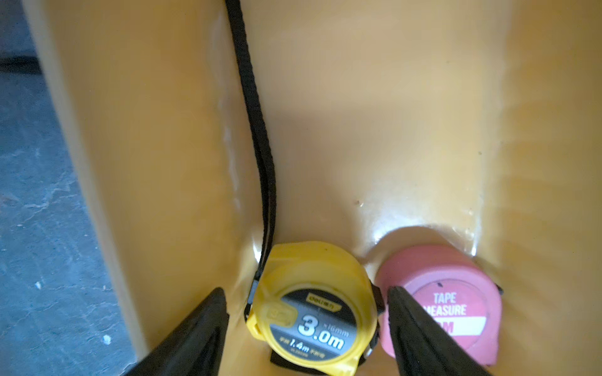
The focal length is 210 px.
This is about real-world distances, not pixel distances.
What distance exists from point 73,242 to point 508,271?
25.8cm

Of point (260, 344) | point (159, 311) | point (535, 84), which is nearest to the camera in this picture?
point (159, 311)

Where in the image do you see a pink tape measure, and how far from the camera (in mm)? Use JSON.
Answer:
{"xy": [451, 302], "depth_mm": 100}

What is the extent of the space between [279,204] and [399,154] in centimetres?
6.9

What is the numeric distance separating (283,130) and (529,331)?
0.151 m

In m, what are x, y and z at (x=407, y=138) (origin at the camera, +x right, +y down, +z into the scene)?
(0.052, -0.021, 0.106)

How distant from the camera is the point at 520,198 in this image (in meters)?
0.100

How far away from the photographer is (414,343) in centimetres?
6.8

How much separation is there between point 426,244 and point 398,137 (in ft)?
0.189

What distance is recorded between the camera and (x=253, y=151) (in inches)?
4.42

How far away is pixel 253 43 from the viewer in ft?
0.334

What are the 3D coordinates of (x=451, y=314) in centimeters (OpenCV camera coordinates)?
(7.1, 6.0, 10.1)

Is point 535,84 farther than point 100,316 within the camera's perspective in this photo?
No

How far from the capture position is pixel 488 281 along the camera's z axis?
9.8 centimetres

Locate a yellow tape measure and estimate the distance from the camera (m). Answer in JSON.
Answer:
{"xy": [314, 305], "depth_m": 0.095}

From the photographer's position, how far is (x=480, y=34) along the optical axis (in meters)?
0.094

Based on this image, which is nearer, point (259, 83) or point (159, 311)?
point (159, 311)

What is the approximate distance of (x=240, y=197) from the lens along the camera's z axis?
11.5 centimetres

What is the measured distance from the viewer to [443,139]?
0.345 feet
